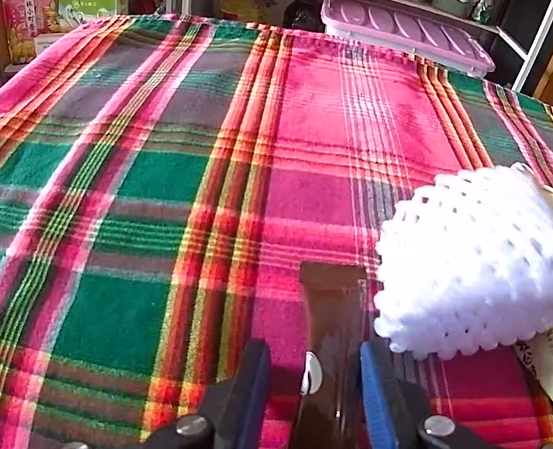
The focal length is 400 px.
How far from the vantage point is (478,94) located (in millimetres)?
307

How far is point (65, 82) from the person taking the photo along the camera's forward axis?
231 millimetres

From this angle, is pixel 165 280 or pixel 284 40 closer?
pixel 165 280

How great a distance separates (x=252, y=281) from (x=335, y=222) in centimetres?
4.9

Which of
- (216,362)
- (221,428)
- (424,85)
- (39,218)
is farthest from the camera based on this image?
(424,85)

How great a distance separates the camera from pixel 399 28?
1043 millimetres

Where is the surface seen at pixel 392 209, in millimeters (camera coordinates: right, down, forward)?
(55, -7, 182)

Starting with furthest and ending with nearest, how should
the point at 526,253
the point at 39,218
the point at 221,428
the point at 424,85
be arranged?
the point at 424,85, the point at 39,218, the point at 526,253, the point at 221,428

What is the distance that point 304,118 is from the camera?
228mm

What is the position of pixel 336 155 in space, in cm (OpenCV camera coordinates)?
(3.2, -3.7, 20.7)

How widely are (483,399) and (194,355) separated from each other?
0.10 m

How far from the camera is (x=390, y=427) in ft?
0.24

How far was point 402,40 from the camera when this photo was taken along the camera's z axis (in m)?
0.98

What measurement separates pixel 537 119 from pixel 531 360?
0.897ft

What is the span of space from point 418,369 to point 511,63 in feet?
4.24

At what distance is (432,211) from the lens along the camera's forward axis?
116mm

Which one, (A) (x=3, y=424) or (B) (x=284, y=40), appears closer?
(A) (x=3, y=424)

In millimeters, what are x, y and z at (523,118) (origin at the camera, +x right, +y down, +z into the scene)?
(218, -99, 294)

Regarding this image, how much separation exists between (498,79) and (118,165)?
1.33m

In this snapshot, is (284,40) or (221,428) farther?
(284,40)

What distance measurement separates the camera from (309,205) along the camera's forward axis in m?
0.18

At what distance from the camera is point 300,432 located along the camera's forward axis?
105 mm

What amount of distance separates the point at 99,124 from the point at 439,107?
9.27 inches
